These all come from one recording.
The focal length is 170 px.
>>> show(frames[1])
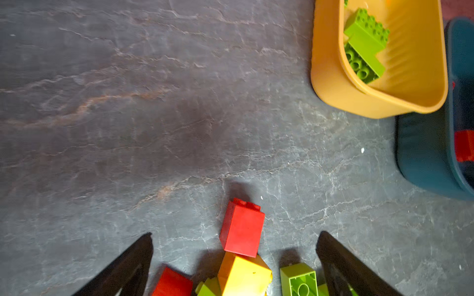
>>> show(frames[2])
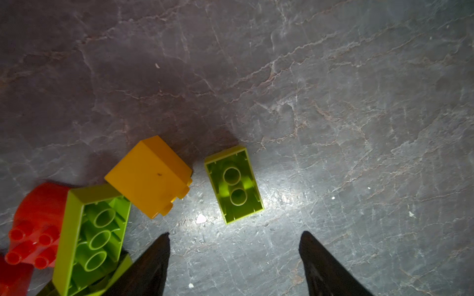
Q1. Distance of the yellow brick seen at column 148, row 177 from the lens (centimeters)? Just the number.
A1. 10.5

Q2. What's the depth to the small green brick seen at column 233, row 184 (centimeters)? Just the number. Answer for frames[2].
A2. 12.3

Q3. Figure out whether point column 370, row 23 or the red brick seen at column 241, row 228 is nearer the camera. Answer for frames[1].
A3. red brick seen at column 241, row 228

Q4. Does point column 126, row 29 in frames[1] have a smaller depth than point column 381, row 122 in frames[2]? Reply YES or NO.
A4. NO

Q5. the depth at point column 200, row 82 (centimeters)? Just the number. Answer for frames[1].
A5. 20.2

